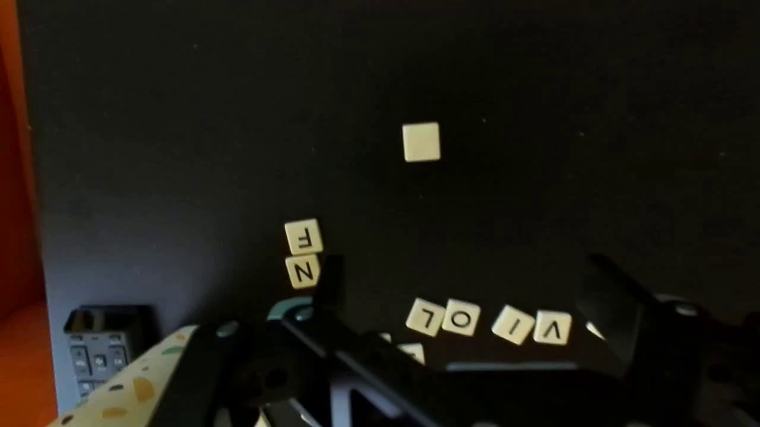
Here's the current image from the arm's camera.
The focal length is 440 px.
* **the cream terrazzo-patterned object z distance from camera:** 7.9 inches
